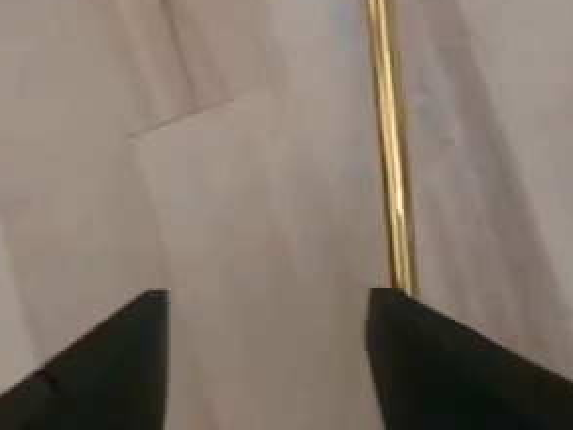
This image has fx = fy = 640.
[request] What is the depth separation between pixel (459, 421) and pixel (424, 221), the farther of the two? Measure in cm.
[reply] 9.2 cm
[request] Is pixel (12, 8) out past 10 cm from the camera? Reply YES or NO.
[reply] YES
[request] Estimate the distance that separates pixel (211, 194) and pixel (12, 8). Measure in cm.
[reply] 8.4 cm
[request] the depth at pixel (54, 20)? Measure in cm.
[reply] 18.0 cm
[request] how far away is pixel (211, 194) from the camera in this shot
Measure in cm.
[reply] 17.5 cm
[request] What distance is pixel (375, 407) from the camera at? Measure in cm.
[reply] 17.0 cm
[request] I want to know how far pixel (164, 178) is from the camera. Measure in cm.
[reply] 17.6 cm
